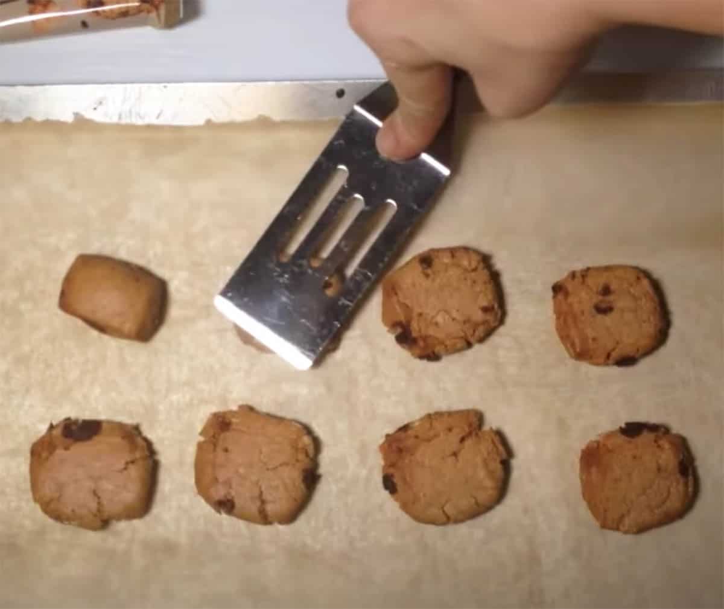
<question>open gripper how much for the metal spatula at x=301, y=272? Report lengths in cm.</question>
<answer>It measures about 5.0 cm.</answer>
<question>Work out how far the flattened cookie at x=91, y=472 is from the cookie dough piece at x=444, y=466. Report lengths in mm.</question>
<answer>Just about 147 mm.</answer>
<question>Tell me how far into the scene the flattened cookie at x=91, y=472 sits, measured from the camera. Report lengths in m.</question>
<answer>Around 0.568 m.</answer>
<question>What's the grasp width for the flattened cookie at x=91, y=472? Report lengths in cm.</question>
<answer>Maybe 5.1 cm.</answer>
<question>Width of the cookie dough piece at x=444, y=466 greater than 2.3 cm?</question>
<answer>Yes.</answer>
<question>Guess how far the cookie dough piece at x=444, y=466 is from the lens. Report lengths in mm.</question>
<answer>570 mm.</answer>
